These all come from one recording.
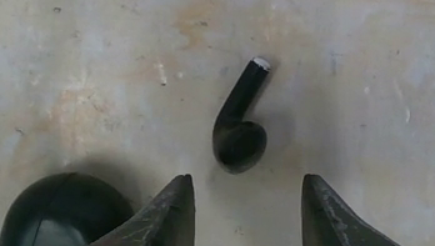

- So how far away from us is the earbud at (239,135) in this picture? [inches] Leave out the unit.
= 5.9
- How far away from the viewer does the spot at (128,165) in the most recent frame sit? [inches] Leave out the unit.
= 6.5
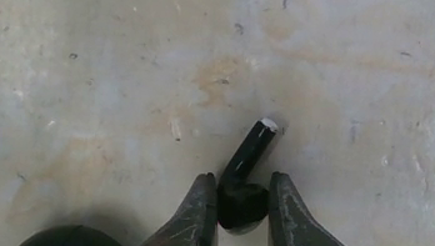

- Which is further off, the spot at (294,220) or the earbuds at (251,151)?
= earbuds at (251,151)
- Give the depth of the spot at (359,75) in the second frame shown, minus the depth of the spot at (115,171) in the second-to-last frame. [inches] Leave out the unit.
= -0.9
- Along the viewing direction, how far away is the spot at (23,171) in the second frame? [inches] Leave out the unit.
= 6.5
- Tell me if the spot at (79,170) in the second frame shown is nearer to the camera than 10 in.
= Yes.
